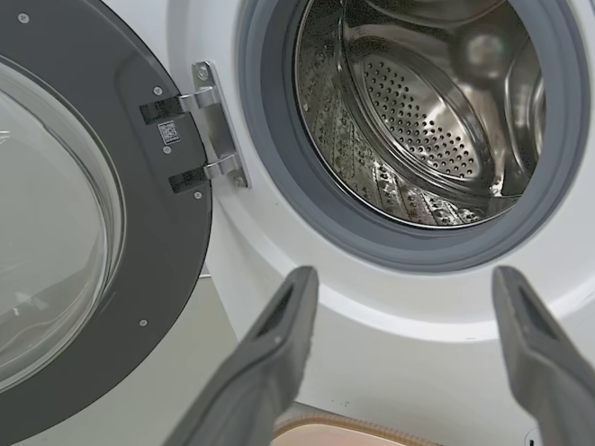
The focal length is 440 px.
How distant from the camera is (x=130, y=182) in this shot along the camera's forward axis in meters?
0.48

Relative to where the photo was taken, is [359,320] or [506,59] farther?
[506,59]

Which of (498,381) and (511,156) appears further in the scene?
(511,156)

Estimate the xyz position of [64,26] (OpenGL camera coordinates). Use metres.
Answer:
(-0.193, 0.165, -0.432)

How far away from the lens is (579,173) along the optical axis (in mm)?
332

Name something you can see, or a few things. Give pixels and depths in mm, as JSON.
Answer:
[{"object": "drum", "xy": [437, 81], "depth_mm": 740}]

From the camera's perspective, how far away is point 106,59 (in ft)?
1.49

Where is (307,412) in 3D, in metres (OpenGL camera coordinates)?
(0.013, -0.309, -0.720)

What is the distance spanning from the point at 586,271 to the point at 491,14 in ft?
1.53

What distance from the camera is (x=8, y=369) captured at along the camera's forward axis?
47.7 centimetres

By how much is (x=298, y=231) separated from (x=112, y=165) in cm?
20.1

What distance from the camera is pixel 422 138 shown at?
2.627 ft

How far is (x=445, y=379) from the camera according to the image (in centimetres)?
50.7

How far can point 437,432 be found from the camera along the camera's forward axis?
0.57 meters

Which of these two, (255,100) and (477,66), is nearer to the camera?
(255,100)

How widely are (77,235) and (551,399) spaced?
0.47 m

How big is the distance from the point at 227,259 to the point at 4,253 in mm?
241

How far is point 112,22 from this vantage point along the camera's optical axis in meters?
0.45
